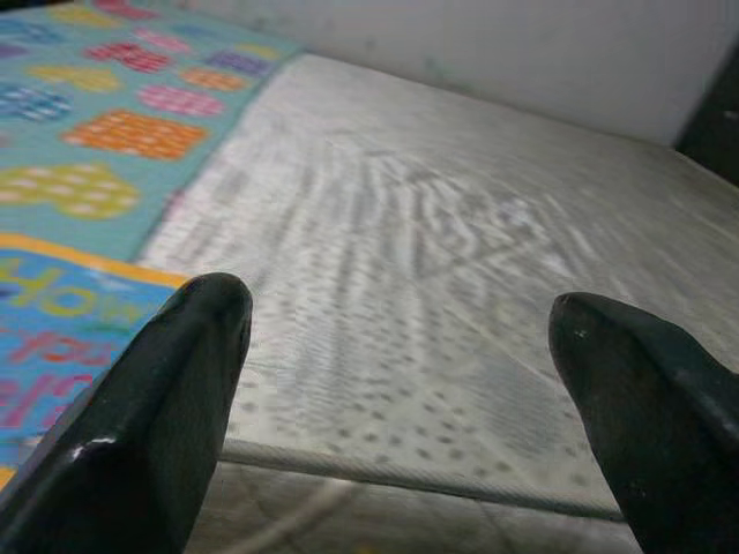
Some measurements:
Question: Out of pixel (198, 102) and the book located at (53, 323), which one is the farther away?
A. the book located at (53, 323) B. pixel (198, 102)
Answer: B. pixel (198, 102)

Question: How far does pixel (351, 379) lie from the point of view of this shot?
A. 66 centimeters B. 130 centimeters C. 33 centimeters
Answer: C. 33 centimeters

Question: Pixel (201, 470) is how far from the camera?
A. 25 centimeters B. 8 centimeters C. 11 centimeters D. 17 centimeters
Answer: B. 8 centimeters

